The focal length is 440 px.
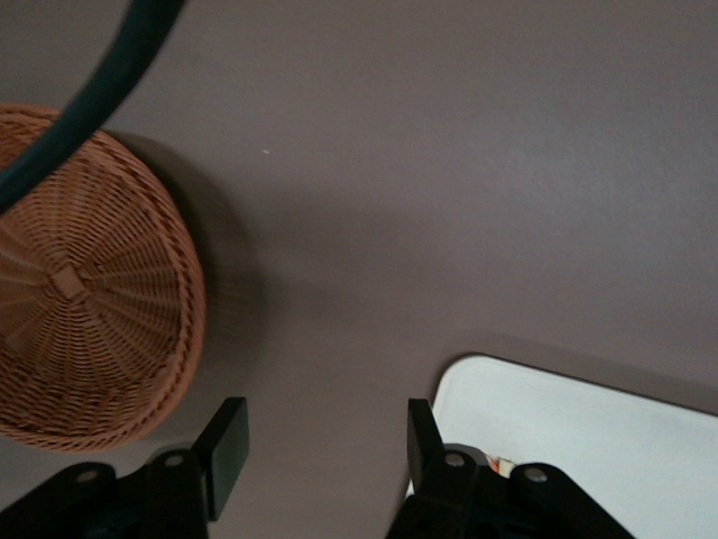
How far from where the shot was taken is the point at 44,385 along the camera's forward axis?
417 millimetres

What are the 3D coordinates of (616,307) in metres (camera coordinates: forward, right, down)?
(0.351, 0.207, 0.026)

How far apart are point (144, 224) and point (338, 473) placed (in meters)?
0.29

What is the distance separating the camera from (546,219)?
34.4cm

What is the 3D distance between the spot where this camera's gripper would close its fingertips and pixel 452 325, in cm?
22.7

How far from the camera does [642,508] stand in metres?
0.38

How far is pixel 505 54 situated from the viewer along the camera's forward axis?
0.32 meters

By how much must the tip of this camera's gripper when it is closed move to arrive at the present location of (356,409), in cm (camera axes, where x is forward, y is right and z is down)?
(23.7, 0.7, 7.1)

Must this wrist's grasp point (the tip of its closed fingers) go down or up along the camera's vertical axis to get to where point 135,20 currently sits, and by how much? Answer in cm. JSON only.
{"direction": "up", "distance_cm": 12.6}

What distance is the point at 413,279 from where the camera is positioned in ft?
1.21

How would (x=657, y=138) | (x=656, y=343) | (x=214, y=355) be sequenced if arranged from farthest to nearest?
(x=214, y=355)
(x=656, y=343)
(x=657, y=138)

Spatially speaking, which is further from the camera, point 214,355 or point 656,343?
point 214,355

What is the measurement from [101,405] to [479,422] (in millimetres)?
348

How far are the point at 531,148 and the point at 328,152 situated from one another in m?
0.16

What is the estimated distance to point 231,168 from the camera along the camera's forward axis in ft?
1.21

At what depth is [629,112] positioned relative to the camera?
1.053ft

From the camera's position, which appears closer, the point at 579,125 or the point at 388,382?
the point at 579,125

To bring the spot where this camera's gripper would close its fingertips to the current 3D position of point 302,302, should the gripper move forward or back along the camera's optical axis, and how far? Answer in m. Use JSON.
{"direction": "forward", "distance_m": 0.221}

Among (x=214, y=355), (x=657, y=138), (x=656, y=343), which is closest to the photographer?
(x=657, y=138)

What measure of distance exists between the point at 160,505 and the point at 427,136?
0.31 m

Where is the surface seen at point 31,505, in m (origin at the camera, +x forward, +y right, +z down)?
(0.094, -0.071, 0.050)

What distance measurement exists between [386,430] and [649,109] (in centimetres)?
33.6

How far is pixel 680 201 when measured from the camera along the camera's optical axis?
329 millimetres

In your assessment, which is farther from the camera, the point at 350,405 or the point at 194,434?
the point at 194,434

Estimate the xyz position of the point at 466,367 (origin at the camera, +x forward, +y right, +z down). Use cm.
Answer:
(37.4, 8.9, 7.9)

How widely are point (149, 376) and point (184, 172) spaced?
19.2 centimetres

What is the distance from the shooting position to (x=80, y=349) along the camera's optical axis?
1.334 ft
